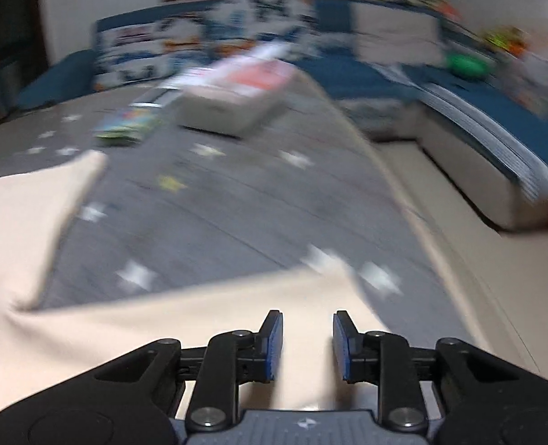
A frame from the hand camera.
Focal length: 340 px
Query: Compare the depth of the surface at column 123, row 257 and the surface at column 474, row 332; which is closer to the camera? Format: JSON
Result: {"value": "surface at column 474, row 332"}
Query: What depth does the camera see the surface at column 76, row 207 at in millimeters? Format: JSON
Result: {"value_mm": 264}
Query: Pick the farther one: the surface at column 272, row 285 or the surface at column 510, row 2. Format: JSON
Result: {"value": "surface at column 510, row 2"}
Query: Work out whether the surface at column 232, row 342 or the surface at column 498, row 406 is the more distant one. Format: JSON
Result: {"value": "surface at column 232, row 342"}
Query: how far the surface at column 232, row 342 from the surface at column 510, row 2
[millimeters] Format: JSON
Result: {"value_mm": 2422}
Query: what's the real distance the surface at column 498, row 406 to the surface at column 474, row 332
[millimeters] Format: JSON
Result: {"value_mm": 148}
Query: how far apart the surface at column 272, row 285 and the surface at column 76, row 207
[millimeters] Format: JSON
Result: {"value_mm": 194}
